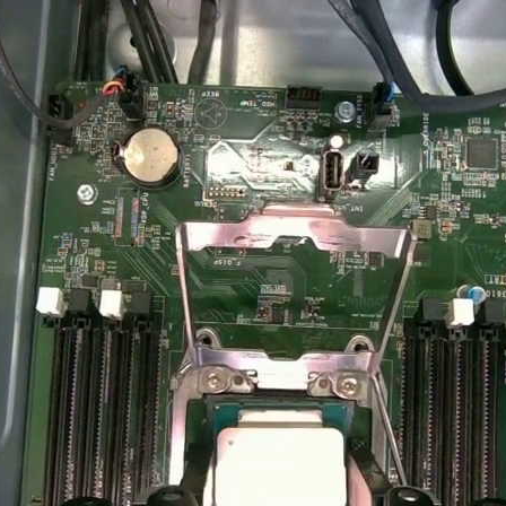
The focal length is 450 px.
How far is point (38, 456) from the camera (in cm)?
15.6
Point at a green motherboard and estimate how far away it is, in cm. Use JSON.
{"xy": [454, 177], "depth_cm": 16.6}
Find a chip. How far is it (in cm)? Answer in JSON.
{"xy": [481, 151], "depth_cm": 16.6}
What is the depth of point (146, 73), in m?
0.182
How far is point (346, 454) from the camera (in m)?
0.146
